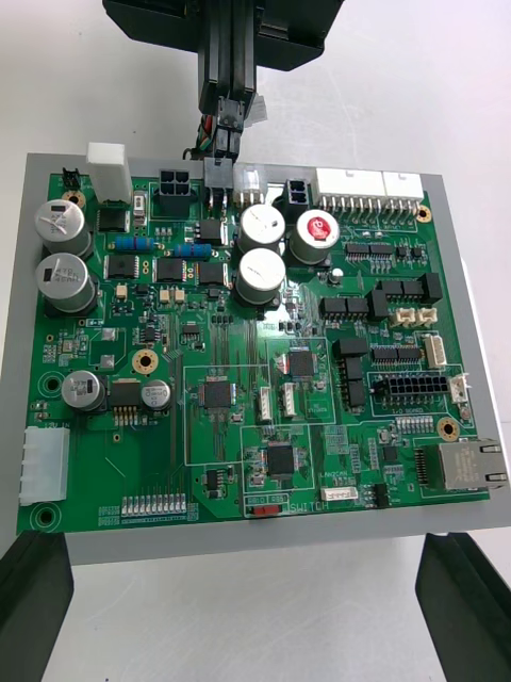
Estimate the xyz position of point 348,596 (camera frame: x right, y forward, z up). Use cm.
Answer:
(6.9, 29.0, -17.8)

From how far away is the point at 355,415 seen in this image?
0.535ft

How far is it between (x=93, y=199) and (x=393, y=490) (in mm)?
167

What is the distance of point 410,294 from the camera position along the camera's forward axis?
0.177 m

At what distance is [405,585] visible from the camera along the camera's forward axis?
29.8 cm

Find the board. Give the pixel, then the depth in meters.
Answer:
[244, 352], 0.163 meters

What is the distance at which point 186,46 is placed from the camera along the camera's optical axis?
222 millimetres

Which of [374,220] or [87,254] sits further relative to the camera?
[374,220]

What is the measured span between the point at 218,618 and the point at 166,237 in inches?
9.78

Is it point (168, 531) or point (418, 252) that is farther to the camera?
point (418, 252)

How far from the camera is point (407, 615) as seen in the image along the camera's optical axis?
0.960 ft

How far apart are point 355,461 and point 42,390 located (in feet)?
0.386

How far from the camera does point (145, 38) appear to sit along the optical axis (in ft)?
0.718

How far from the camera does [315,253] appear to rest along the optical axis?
0.167 m

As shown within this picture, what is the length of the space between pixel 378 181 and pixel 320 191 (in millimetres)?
28

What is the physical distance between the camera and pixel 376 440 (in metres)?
0.161

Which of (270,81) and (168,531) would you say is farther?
(270,81)

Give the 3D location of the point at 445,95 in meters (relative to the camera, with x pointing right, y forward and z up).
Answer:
(0.212, 0.447, 0.267)
